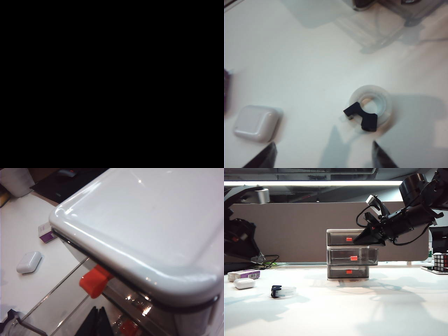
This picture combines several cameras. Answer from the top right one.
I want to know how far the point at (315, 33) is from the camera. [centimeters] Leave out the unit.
26.9
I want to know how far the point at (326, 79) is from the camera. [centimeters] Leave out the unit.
22.5
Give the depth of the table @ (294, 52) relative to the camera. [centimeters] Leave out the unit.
26.2
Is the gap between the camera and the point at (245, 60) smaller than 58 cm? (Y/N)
Y
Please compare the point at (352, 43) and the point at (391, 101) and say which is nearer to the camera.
point at (391, 101)
